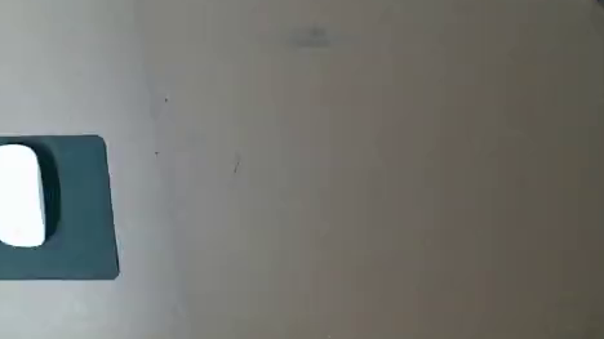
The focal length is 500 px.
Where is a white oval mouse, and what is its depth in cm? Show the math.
Pixel: (14, 200)
Edges: (14, 145), (14, 245)
Size in pixels = 245 − 145 = 100 px
Real size ≈ 11.1 cm
Depth = focal length × real size / size in pixels = 500 × 11.1 / 100 = 55.5 cm
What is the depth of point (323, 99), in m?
0.51
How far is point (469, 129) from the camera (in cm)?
51.2
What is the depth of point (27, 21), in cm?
50.7
